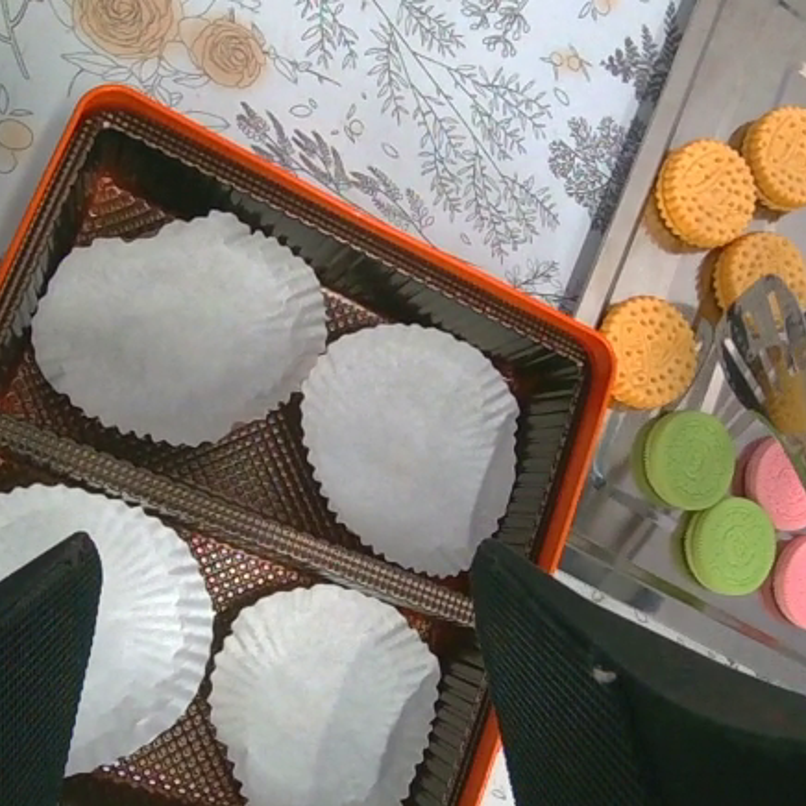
Question: Compute the distance along the gripper's forward axis from the finger tips to the pleated white paper liner at column 326, row 666.
[A] 1.3in [B] 2.9in [C] 1.9in
Answer: [C]

Question: Fingertips to the metal tray at column 771, row 54, what's the distance?
[A] 56.6in [B] 8.2in [C] 29.7in [D] 15.6in
Answer: [D]

Question: does the green cookie at column 729, row 540 fall within 20in of gripper tips
[A] Yes [B] No
Answer: [A]

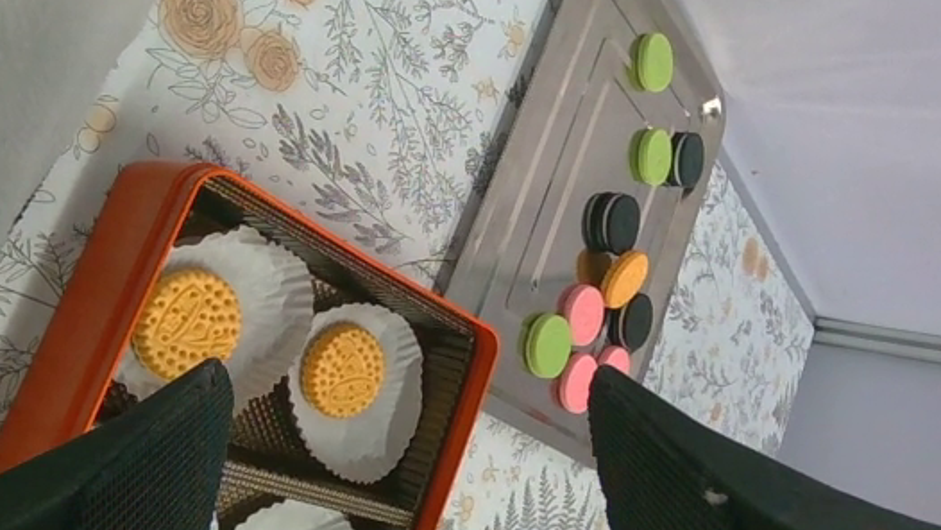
Question: Compute the distance along the gripper's forward axis from the finger tips to the orange box at column 169, row 196.
[A] 2.4in [B] 4.7in [C] 9.2in [D] 18.0in
Answer: [B]

Question: Fingertips to the metal tray at column 562, row 160, what's the distance?
[A] 23.1in [B] 11.1in [C] 16.0in
Answer: [C]

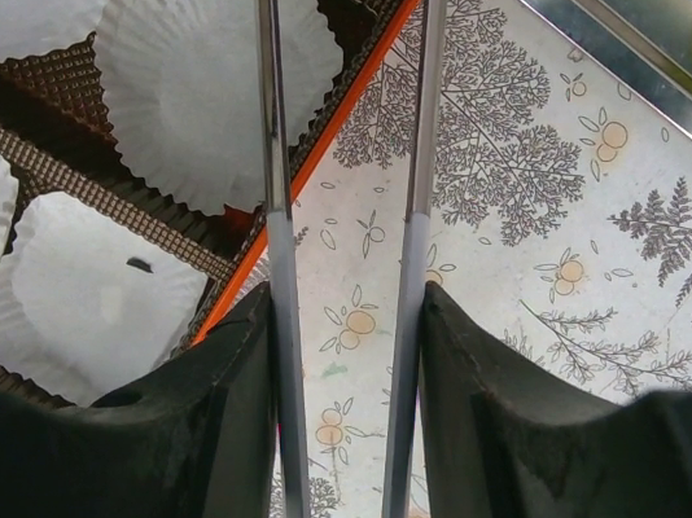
Question: Compute the distance along the gripper's forward axis from the finger tips to the pleated white paper liner at column 95, row 294.
[A] 2.0in [B] 3.1in [C] 5.0in [D] 1.3in
Answer: [A]

